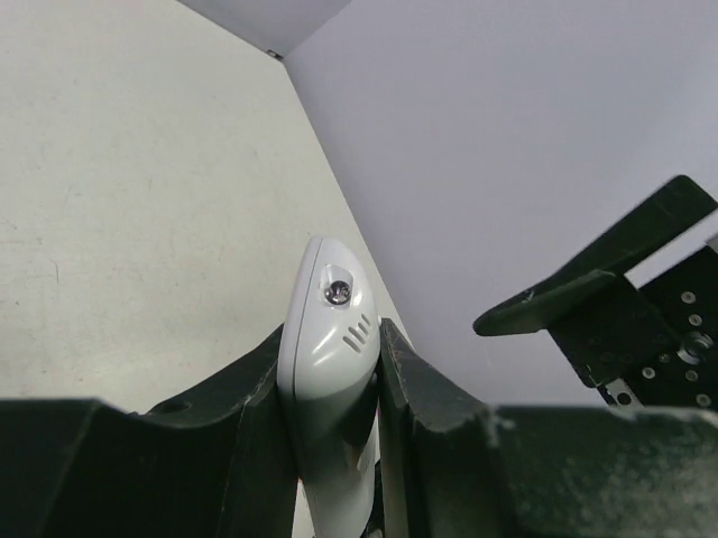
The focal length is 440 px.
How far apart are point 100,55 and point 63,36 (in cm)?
3.6

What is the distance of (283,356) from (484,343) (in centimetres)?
74.3

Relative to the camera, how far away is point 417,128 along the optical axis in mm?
813

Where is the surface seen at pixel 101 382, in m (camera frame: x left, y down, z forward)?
(0.184, 0.079, 0.316)

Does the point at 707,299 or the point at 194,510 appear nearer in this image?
the point at 194,510

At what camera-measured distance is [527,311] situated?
0.203 metres

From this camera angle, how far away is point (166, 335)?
37.9cm

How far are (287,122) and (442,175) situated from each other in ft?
0.965

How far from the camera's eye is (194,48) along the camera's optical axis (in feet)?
2.056

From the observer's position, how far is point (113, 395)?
1.049 ft

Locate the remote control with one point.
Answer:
(328,371)

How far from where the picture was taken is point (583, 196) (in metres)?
0.702

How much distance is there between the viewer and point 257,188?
60.5 centimetres

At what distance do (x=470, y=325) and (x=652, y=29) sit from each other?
0.534 metres

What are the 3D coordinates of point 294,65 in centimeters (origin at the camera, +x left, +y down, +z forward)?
(13.0, -43.7, 91.9)

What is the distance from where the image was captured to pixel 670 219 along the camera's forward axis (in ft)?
0.662

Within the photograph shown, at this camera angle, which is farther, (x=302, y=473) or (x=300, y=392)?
(x=302, y=473)

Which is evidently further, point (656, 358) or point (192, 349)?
point (192, 349)
